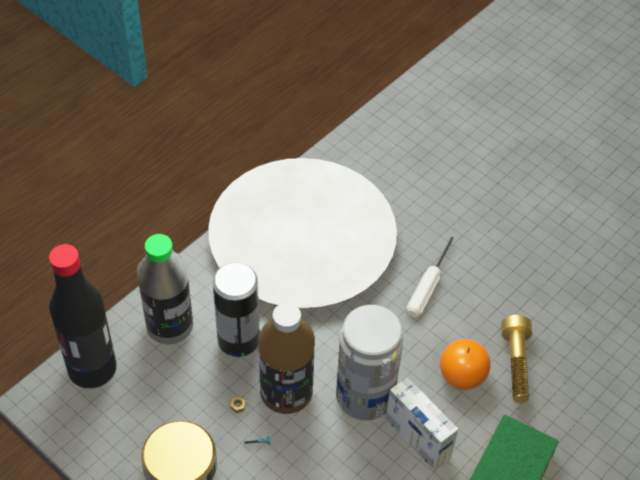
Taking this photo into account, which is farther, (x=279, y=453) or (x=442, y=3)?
(x=442, y=3)

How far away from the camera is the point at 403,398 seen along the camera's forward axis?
1329 millimetres

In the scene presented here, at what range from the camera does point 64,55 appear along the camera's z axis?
2.617 meters

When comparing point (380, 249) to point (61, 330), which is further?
point (380, 249)

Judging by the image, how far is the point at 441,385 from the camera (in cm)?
142.7

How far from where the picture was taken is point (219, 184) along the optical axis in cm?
240.3

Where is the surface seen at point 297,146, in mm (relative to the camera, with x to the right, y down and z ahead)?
(-48, -198, 2471)

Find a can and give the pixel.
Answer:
[179, 453]

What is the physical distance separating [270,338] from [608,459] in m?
0.427

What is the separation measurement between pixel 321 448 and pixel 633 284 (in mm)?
474

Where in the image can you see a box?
(421,424)

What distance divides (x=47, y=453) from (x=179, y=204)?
41.72 inches

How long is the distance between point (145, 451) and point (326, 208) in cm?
43.5

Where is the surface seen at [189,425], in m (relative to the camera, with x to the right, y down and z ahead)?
(-0.150, 0.214, 1.346)

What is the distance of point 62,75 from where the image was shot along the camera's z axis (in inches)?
101.55

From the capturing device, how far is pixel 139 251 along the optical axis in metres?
2.295

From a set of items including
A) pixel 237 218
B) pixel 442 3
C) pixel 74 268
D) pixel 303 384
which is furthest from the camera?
pixel 442 3

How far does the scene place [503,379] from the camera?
1434 millimetres

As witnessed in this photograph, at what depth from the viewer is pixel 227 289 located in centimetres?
134.2
